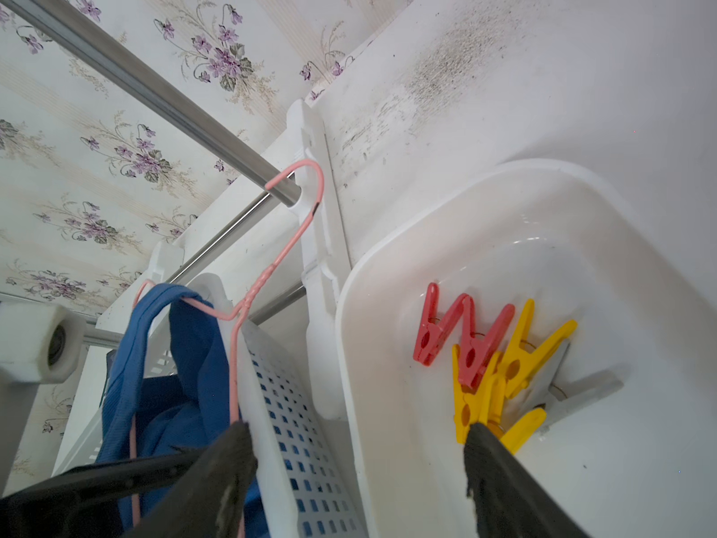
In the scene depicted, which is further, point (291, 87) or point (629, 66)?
point (291, 87)

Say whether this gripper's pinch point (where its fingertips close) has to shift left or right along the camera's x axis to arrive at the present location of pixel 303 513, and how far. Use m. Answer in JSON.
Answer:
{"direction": "left", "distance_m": 0.026}

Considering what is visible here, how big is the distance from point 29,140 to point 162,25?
298mm

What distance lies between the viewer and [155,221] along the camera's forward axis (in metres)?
0.639

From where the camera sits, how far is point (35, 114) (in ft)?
1.506

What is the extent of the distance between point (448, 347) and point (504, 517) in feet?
0.469

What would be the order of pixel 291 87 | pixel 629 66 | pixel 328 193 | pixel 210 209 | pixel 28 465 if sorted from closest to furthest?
pixel 629 66 < pixel 328 193 < pixel 291 87 < pixel 210 209 < pixel 28 465

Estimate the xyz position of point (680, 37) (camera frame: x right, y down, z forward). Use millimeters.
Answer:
(215, -145, 203)

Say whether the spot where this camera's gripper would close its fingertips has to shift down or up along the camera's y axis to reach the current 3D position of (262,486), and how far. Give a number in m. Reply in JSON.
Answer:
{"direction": "down", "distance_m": 0.048}

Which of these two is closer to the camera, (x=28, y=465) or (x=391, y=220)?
(x=391, y=220)

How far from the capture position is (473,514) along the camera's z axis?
0.571 ft

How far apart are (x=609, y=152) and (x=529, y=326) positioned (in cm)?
12.4

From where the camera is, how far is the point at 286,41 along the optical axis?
1.498 feet

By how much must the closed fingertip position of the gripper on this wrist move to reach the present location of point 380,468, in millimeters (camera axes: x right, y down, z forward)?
(12, 50, 69)

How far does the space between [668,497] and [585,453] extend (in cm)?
3.1

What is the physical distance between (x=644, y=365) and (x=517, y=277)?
75 mm

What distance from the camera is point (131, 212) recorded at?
61.4cm

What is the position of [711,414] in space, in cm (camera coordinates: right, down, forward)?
(15.2, 5.8, 13.2)

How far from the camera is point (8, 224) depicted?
579 mm

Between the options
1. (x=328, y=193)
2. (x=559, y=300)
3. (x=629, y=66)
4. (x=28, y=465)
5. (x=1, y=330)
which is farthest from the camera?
(x=28, y=465)

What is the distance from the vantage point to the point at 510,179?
172 mm

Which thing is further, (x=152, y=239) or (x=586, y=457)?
(x=152, y=239)

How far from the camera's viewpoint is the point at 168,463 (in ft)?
0.433

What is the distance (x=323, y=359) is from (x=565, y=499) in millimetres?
158

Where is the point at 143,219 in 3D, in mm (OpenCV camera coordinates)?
(-455, -99, 629)

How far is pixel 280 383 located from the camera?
0.214 m

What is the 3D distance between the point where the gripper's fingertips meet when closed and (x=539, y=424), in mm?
118
